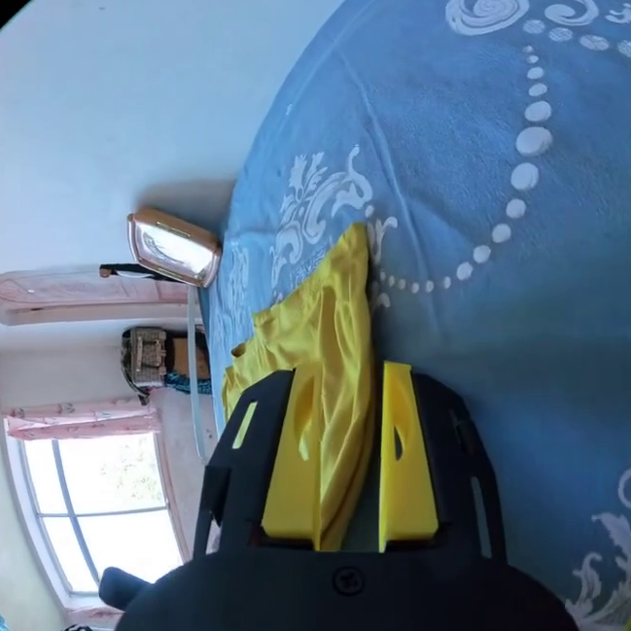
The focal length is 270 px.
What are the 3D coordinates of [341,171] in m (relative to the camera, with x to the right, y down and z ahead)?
(0.029, -0.187, 0.335)

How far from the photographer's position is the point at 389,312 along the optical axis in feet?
0.803

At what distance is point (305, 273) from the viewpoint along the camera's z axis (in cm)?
41.8

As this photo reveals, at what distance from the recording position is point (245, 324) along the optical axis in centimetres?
75.1

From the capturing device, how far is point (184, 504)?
3.232 m

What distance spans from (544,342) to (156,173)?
117.8 centimetres

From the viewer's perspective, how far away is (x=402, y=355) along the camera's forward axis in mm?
226

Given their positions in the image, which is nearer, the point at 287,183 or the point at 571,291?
the point at 571,291

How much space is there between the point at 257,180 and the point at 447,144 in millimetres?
626

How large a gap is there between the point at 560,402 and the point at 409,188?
0.208 meters

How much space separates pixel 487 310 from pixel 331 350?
0.552 feet

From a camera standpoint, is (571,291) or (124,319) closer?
(571,291)

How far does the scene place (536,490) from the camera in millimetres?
103

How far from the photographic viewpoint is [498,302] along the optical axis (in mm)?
149

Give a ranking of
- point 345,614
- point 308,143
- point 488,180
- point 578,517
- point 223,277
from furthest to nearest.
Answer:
1. point 223,277
2. point 308,143
3. point 488,180
4. point 578,517
5. point 345,614

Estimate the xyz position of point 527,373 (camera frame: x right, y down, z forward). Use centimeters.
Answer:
(12.2, 2.9, 12.5)

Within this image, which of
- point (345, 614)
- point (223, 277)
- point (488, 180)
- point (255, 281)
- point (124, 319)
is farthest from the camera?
point (124, 319)

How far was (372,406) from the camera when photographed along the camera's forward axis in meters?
0.229

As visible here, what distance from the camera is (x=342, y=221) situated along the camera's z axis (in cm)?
32.9

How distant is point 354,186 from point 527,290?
0.236 metres

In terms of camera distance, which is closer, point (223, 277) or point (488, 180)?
point (488, 180)

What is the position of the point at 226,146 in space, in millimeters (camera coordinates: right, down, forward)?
(-305, -570, 825)

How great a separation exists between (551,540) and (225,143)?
110.0 cm
